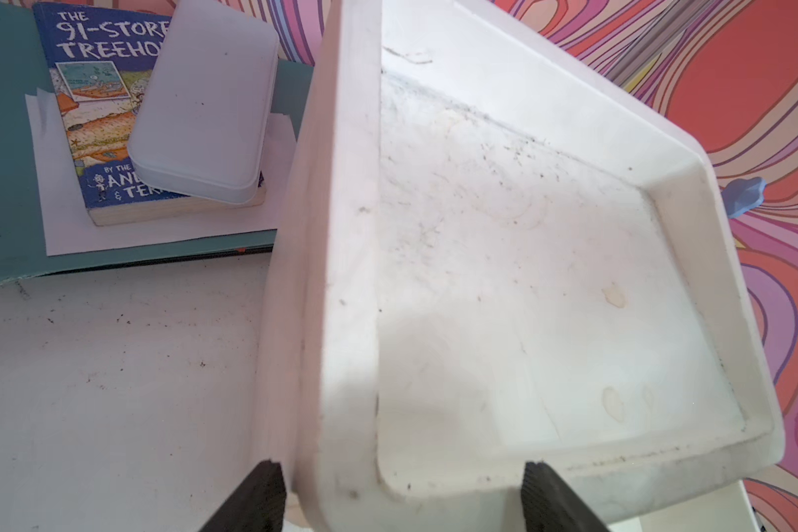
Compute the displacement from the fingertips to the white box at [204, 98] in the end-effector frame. You'd move 17.9 cm left, 9.9 cm up and 26.5 cm forward.
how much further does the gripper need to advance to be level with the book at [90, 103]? Approximately 24.8 cm.
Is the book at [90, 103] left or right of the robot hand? It's left for the book at [90, 103].
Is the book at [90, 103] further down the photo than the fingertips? No.
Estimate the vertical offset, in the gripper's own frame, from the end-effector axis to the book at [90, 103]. Roughly 9.5 cm up.
